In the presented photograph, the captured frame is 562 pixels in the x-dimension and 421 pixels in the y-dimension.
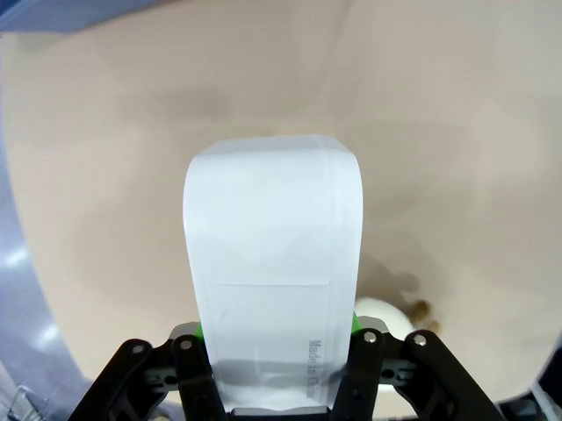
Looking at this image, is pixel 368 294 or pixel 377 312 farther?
pixel 368 294

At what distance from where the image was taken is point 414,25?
17.0 centimetres

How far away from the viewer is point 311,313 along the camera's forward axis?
0.087 meters

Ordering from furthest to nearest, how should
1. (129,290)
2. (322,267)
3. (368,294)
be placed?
(129,290) → (368,294) → (322,267)

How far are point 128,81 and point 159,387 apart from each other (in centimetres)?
20.9

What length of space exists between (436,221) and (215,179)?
0.189 meters

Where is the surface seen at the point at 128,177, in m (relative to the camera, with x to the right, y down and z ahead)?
(-0.121, -0.030, 0.233)

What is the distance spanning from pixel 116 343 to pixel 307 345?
302 mm

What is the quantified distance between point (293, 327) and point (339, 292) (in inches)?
0.68

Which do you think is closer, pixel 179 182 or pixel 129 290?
pixel 179 182

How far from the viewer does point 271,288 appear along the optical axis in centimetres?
8.5

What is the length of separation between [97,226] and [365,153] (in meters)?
0.231

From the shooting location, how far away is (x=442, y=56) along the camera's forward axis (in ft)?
0.573

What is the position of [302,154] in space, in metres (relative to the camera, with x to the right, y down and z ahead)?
(0.006, -0.015, 0.080)

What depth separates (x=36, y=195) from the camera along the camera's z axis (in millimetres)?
252

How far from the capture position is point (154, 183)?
0.232 meters

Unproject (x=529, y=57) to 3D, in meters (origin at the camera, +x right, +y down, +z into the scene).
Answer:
(0.184, -0.117, 0.161)

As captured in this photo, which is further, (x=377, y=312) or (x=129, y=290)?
(x=129, y=290)

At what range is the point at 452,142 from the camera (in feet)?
0.637

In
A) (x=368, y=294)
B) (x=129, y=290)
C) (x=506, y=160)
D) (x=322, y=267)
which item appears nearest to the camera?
(x=322, y=267)

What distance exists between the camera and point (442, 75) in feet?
0.589

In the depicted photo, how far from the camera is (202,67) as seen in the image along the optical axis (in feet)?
0.649

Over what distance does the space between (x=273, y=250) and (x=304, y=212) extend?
13mm
